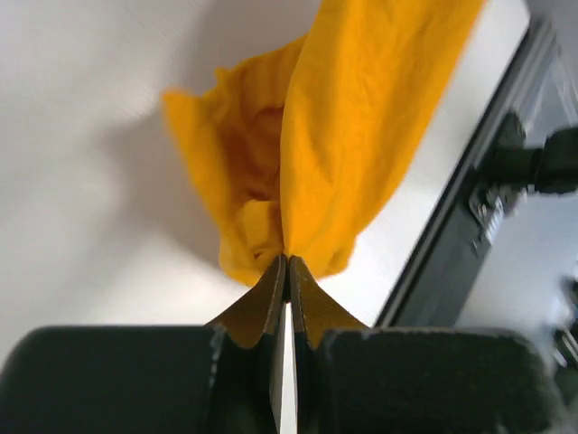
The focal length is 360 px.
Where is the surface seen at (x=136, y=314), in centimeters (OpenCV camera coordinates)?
(-12.9, 7.6, 29.5)

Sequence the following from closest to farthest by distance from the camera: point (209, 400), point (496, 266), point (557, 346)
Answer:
point (209, 400), point (496, 266), point (557, 346)

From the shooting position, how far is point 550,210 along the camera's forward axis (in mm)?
711

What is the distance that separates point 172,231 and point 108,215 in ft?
0.170

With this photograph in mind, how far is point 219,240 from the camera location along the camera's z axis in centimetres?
32.9

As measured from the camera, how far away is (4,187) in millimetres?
240

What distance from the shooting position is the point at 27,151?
0.802 ft

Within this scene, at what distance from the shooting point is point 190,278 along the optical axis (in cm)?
31.7

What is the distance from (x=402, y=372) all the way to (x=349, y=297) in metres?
0.410

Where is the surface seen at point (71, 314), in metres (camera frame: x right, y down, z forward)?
(-0.168, 0.070, 0.269)

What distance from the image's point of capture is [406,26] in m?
0.215

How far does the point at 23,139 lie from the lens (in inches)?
9.57

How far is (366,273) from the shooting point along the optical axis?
440 mm

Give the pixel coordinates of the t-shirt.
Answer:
(361,136)

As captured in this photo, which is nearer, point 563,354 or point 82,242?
point 82,242

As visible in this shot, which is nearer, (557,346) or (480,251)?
(480,251)

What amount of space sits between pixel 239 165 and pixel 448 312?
1.399 feet

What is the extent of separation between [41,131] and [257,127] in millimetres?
155
